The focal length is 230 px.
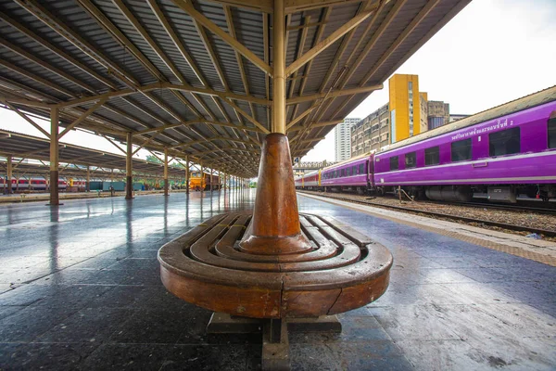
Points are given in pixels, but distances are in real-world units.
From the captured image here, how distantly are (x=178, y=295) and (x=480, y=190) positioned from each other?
11728mm

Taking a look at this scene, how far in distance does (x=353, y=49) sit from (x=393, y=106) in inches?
1533

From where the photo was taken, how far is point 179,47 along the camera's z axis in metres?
6.76

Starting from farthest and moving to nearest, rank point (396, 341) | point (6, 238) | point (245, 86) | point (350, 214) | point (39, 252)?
1. point (245, 86)
2. point (350, 214)
3. point (6, 238)
4. point (39, 252)
5. point (396, 341)

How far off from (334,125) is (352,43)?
29.8 ft

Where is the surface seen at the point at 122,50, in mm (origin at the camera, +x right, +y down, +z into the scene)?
(-4923, -4276, 7328)

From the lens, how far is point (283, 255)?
1.33 m

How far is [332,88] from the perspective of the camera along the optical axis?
32.0 feet

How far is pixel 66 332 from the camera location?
134cm

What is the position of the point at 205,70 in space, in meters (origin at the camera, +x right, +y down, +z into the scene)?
(-2.67, -4.24, 8.48)

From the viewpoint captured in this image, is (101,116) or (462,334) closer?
(462,334)

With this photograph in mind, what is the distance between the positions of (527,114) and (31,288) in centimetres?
1055

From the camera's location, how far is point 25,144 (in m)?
17.7

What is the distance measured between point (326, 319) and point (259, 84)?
9594 mm

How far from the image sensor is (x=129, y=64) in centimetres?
815

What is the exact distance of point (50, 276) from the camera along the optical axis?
7.04 ft

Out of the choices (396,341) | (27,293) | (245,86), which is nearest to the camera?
(396,341)

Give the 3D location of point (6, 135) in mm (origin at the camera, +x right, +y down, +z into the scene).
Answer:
(-17625, -3224, 15023)

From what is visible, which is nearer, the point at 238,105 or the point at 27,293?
the point at 27,293

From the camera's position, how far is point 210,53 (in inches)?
277

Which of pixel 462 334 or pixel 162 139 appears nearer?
pixel 462 334

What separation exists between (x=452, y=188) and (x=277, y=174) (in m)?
10.8

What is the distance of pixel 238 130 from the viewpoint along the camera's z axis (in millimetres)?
17797
